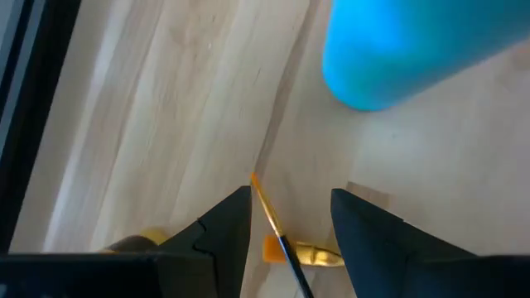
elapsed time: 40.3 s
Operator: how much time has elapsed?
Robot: 40.3 s
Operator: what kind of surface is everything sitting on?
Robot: a light wood-grain surface
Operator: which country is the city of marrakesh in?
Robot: morocco
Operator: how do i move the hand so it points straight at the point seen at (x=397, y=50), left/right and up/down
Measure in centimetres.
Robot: 2.4 cm right, 5.6 cm up
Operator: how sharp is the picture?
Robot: it's pretty soft and a bit blurry overall.
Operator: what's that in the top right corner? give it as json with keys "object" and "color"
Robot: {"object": "smooth rounded item, partly out of frame", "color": "bright blue"}
